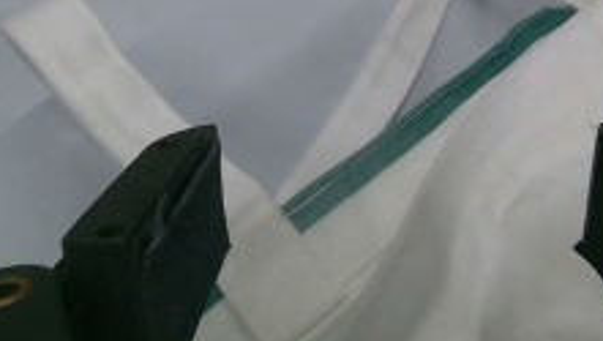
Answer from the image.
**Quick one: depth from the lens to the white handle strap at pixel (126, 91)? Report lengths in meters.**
About 0.174 m.

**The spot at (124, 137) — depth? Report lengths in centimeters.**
Its depth is about 17.0 cm.

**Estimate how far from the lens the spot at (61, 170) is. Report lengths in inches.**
Looks like 8.8 in.

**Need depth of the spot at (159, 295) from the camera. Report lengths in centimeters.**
Roughly 7.6 cm.

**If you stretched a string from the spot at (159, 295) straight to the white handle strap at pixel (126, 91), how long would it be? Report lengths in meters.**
approx 0.111 m

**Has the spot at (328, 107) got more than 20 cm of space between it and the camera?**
Yes

